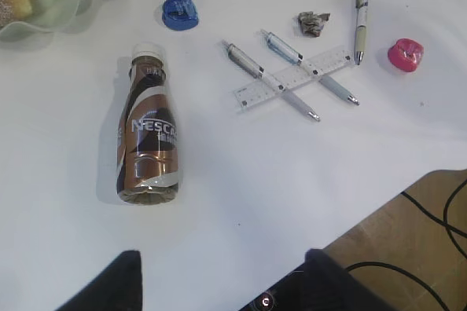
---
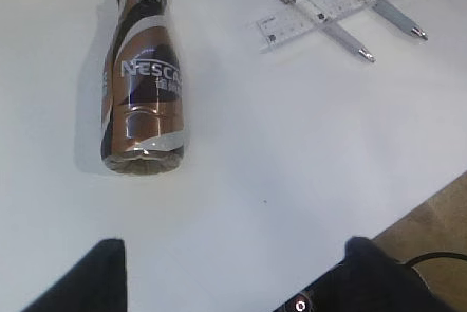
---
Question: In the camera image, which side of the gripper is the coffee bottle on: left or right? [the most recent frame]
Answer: left

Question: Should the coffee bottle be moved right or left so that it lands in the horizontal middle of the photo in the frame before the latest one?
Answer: right

